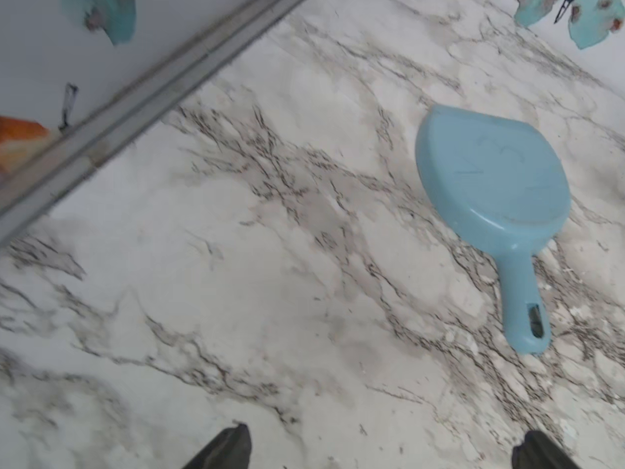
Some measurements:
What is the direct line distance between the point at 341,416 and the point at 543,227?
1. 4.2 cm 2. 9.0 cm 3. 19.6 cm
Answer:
3
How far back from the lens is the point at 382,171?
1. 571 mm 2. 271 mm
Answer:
2
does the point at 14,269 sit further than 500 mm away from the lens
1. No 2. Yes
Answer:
1
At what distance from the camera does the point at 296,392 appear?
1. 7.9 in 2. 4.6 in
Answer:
1
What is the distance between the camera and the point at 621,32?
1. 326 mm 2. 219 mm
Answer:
1
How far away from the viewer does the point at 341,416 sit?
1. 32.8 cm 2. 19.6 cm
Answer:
2
